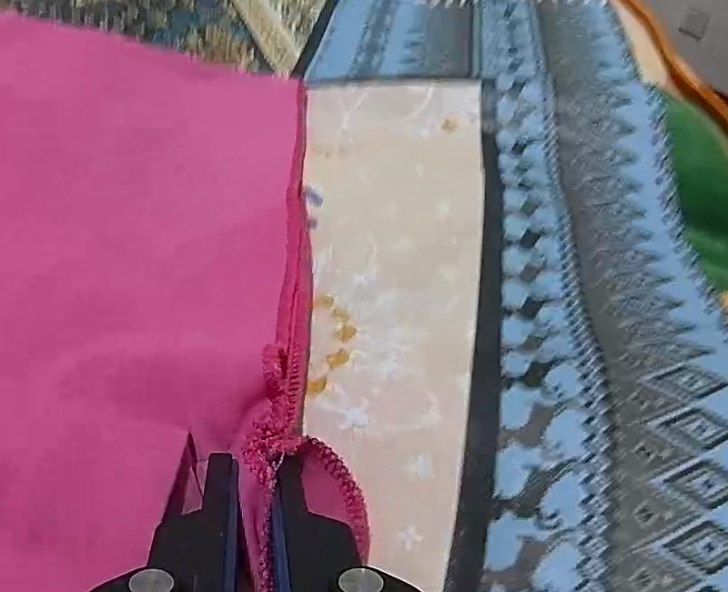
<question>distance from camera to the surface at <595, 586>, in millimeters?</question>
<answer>99</answer>
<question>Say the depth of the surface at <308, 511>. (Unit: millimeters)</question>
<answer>95</answer>
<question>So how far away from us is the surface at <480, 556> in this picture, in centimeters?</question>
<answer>10.7</answer>
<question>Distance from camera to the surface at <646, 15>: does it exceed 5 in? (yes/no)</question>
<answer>yes</answer>
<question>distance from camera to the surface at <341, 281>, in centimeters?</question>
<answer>17.4</answer>
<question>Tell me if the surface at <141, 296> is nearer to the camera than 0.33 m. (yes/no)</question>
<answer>yes</answer>
